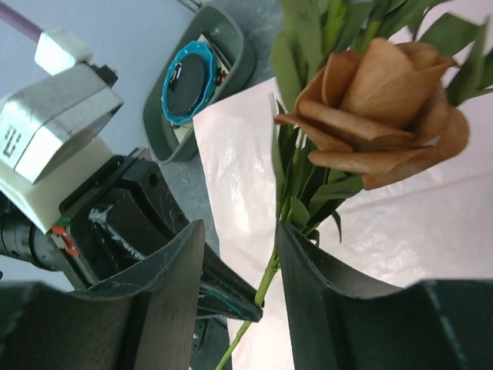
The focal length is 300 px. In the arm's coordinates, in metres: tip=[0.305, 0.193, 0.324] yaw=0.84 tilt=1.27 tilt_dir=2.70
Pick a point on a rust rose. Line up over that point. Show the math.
Rust rose: pixel (377, 115)
Where the gripper would land: (415, 254)
Gap right in the picture ≈ 0.070 m (measured in the arm's xy plane; from this camera angle, the point appears left of the landing spot)
Gap up in the picture ≈ 0.036 m
Picture right, in the arm's axes = (cos(yaw), sin(yaw)) = (cos(0.84), sin(0.84)) = (0.667, 0.745)
Picture up, in the arm's axes = (-sin(yaw), cos(yaw)) = (-0.745, 0.667)
Move = gap right · picture right + gap up · picture up = 0.070 · (0.667, 0.745) + 0.036 · (-0.745, 0.667) = (0.020, 0.076) m
Goal = tip + move = (0.305, 0.193) + (0.020, 0.076) = (0.325, 0.269) m
Length of the move = √(0.020² + 0.076²) = 0.079 m
Lined up to begin with (within 0.02 m)? 0.079 ≥ 0.02, so no
